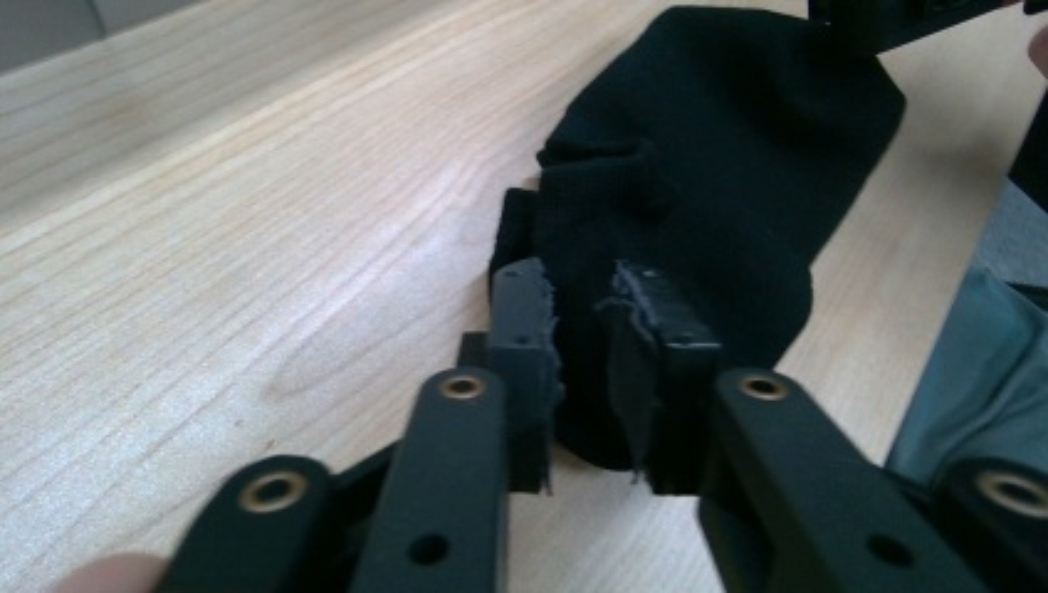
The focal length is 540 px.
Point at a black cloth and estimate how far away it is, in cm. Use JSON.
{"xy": [718, 142], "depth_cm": 16.1}
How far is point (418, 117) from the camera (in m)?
0.153
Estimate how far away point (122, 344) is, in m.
0.108
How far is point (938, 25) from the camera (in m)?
0.141
